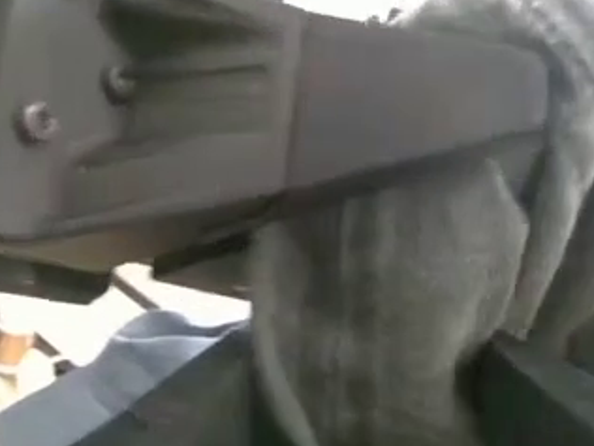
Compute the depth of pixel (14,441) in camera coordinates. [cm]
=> Relative to the camera, pixel (14,441) sits at a depth of 41.0 centimeters.
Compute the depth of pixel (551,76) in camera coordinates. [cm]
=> Relative to the camera, pixel (551,76) sits at a depth of 8.0 centimeters.
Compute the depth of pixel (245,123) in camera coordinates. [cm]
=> Relative to the camera, pixel (245,123) sits at a depth of 8.8 centimeters.
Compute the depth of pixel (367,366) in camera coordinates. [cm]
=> Relative to the camera, pixel (367,366) sits at a depth of 9.3 centimeters.
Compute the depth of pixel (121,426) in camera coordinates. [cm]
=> Relative to the camera, pixel (121,426) sits at a depth of 6.9 centimeters.
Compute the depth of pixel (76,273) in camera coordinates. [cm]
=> Relative to the camera, pixel (76,273) sits at a depth of 11.8 centimeters.
